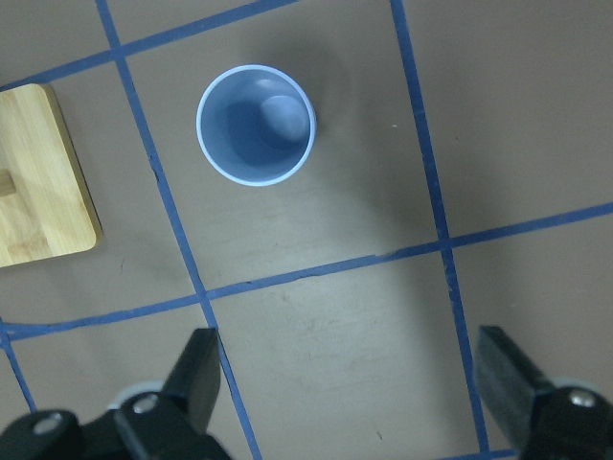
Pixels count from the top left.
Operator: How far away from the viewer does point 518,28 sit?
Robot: It's about 35.2 centimetres away.
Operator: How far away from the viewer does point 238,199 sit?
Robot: It's about 41.4 centimetres away.
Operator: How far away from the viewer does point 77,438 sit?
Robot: It's about 9.5 centimetres away.
